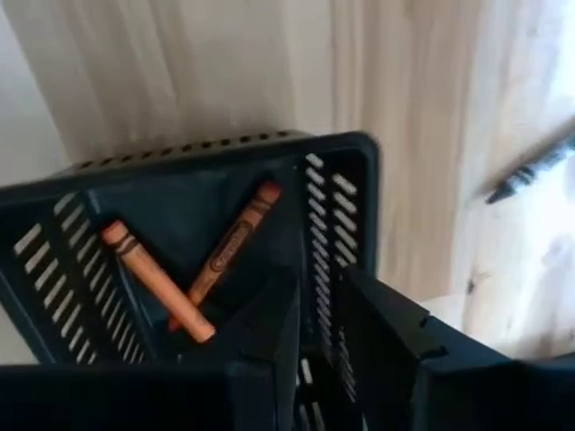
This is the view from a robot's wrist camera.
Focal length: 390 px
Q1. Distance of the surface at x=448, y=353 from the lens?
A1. 0.060 m

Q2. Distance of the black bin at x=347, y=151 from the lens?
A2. 0.110 m

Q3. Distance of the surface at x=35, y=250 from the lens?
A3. 0.120 m

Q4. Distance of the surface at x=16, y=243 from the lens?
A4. 0.111 m

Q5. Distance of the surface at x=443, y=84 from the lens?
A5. 0.160 m

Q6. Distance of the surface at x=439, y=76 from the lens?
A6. 0.158 m

